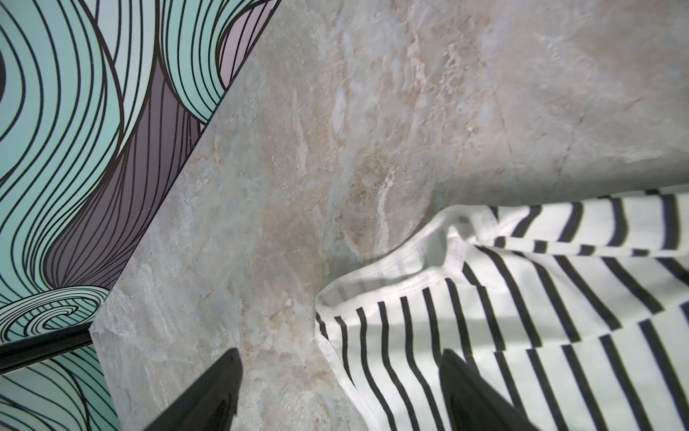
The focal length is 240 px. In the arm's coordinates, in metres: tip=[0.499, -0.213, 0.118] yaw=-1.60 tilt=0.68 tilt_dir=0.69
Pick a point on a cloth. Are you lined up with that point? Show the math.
Cloth: at (551, 289)
Where the gripper would land, going straight down: (401, 293)
Error right in the picture ≈ 0.092 m
Error up in the picture ≈ 0.013 m
Picture right, in the arm's axes = (cos(yaw), sin(yaw)) = (cos(-1.60), sin(-1.60)) = (-0.029, -1.000)
Picture up, in the arm's axes = (-sin(yaw), cos(yaw)) = (1.000, -0.029)
Move = error right × picture right + error up × picture up = 0.092 × (-0.029, -1.000) + 0.013 × (1.000, -0.029) = (0.010, -0.092) m
Goal = tip + move = (0.499, -0.213) + (0.010, -0.092) = (0.509, -0.305) m
Length of the move = √(0.010² + (-0.092)²) = 0.093 m
Lined up (within 0.02 m)? 0.093 ≥ 0.02, so no
